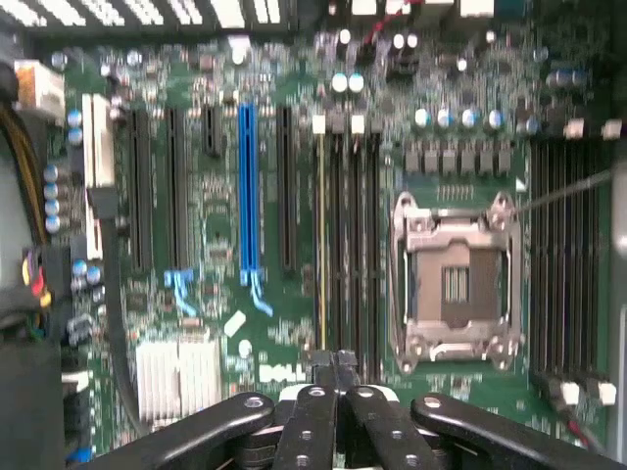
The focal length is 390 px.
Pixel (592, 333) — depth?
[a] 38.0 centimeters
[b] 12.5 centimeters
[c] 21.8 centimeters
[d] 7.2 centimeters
[c] 21.8 centimeters
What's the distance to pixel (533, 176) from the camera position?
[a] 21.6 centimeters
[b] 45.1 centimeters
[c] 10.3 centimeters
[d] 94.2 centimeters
[a] 21.6 centimeters
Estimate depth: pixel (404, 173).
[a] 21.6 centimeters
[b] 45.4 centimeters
[a] 21.6 centimeters
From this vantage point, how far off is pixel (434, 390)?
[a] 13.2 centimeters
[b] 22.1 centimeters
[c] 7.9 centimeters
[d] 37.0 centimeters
[b] 22.1 centimeters
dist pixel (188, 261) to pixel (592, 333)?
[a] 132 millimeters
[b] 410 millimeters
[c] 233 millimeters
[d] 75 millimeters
[c] 233 millimeters
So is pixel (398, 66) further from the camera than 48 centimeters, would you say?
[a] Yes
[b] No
[b] No
